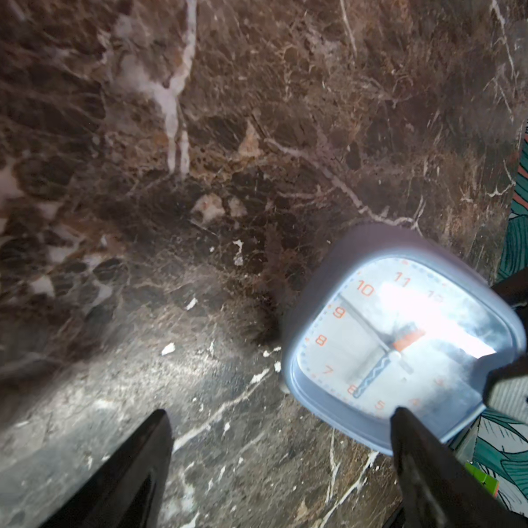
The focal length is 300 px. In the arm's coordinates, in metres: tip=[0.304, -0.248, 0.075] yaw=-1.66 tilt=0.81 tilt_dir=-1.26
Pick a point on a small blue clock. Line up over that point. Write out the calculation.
Small blue clock: pixel (398, 328)
Where the gripper would land: (190, 355)
Error right in the picture: about 0.062 m
Error up in the picture: about 0.016 m
Picture right, in the arm's axes = (cos(yaw), sin(yaw)) = (cos(-1.66), sin(-1.66)) = (-0.089, -0.996)
Picture up, in the arm's axes = (-sin(yaw), cos(yaw)) = (0.996, -0.089)
Move = error right * picture right + error up * picture up = 0.062 * (-0.089, -0.996) + 0.016 * (0.996, -0.089) = (0.010, -0.063) m
Target = tip + move = (0.304, -0.248) + (0.010, -0.063) = (0.314, -0.311) m
Length of the move = sqrt(0.010^2 + (-0.063)^2) = 0.064 m
Already lined up (within 0.02 m)? 0.064 >= 0.02, so no
